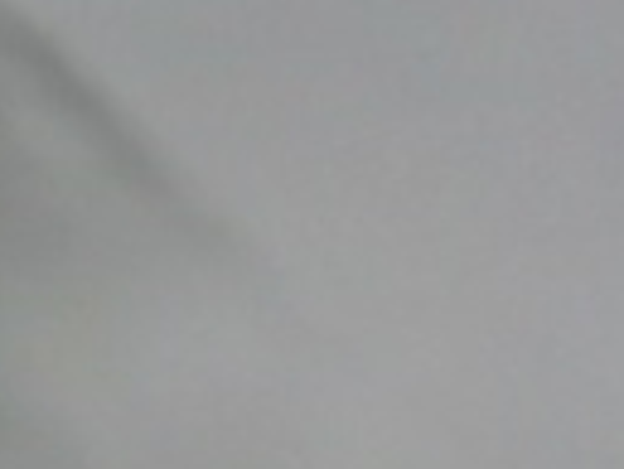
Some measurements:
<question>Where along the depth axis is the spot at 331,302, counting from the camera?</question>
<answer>33.0 centimetres.</answer>
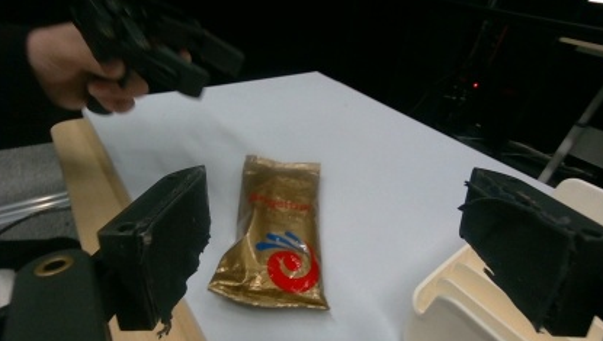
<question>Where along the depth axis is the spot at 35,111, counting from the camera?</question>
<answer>29.2 centimetres.</answer>
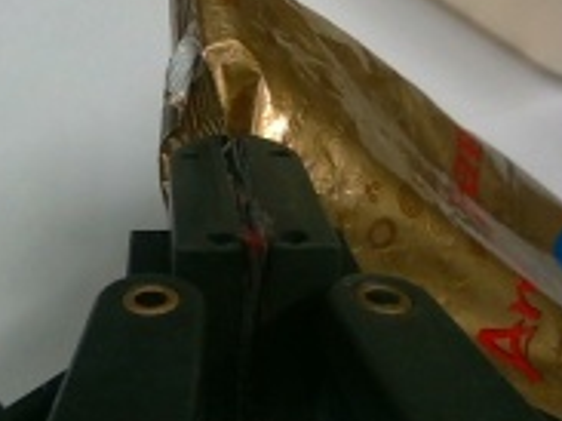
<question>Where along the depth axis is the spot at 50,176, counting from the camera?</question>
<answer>20.8 centimetres.</answer>
